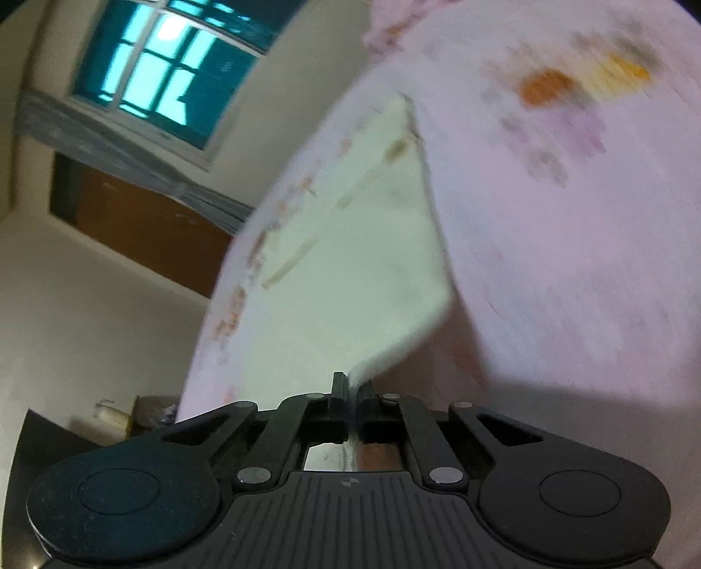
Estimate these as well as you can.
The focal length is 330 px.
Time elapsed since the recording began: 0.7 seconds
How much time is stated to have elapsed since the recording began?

The stated elapsed time is 0.7 seconds.

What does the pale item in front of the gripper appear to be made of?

Soft woven or knitted fabric

Estimate how far the grey curtain at (110, 136) lies from the point at (216, 50) in the physical scene. (in cm)

roughly 97 cm

distance the point at (231, 49) and the point at (131, 272)
(in cm)

About 215 cm, straight-line.

what depth is the grey curtain at (110, 136) at
(in cm)

Depth: 162 cm.

Distance, the brown panel at (145, 223) to the pink floral sheet at (570, 219) (cm)?

I'd say 286 cm.

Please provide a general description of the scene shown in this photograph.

The photograph shows a tilted view of a room in which a pale, whitish-green piece of fabric lies on a pink floral cloth. A black two-fingered gripper is visible at the bottom of the frame, at the near end of the pale fabric. A window, a grey drape and a brown panel appear in the background.

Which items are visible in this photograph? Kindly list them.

Gripper, pale fabric, floral cloth, window, grey drape, brown panel

